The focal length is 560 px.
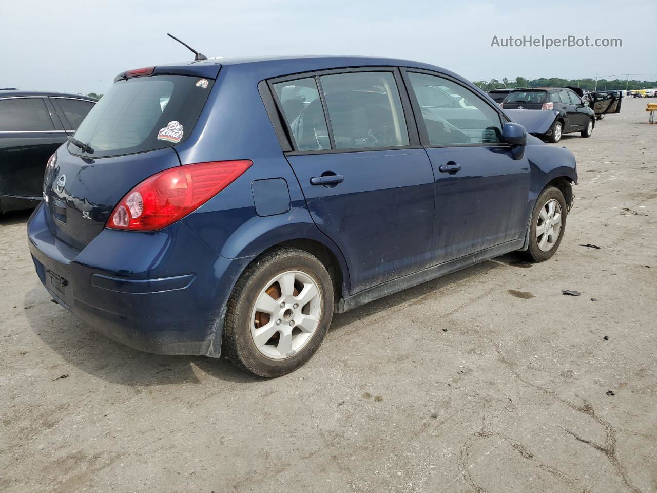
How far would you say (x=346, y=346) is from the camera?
11.6 ft

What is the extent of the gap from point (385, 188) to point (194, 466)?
1.89m

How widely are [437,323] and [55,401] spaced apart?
2392 mm

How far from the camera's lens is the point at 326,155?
3.18 metres

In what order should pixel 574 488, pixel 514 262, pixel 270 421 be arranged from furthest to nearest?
pixel 514 262, pixel 270 421, pixel 574 488

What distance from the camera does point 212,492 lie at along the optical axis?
2248 millimetres

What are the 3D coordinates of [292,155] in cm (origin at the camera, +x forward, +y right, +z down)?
(301, -20, -49)

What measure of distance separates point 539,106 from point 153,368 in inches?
620

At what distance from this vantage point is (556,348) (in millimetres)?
3484

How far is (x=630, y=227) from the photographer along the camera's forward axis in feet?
21.2

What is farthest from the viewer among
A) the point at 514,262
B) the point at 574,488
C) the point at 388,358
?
the point at 514,262

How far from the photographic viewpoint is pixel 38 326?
3.87 m

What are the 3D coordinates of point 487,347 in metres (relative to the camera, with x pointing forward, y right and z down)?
(3.50, 1.00, 0.64)

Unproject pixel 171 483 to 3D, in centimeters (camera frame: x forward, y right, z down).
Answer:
(231, -65, 98)

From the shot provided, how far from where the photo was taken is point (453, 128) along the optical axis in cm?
403

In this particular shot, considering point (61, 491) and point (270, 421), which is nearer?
point (61, 491)

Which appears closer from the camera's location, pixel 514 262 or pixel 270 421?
pixel 270 421

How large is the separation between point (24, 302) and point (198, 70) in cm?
256

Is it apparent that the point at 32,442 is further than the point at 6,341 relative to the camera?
No

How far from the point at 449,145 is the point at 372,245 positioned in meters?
1.03

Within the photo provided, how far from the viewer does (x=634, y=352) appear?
3.41 meters

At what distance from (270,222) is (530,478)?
1.66m

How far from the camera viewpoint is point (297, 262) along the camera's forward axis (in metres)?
3.04
